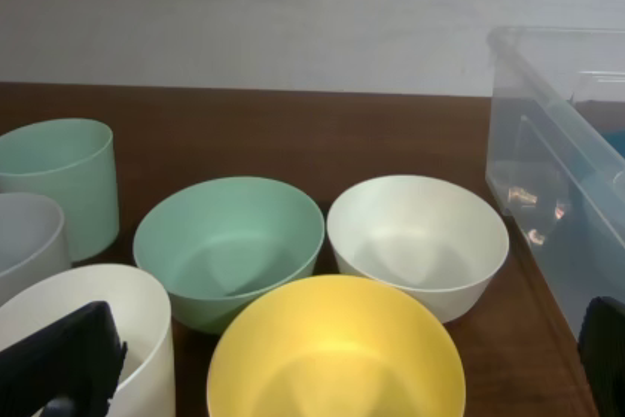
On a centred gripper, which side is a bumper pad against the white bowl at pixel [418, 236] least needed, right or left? left
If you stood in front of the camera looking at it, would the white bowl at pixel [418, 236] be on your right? no
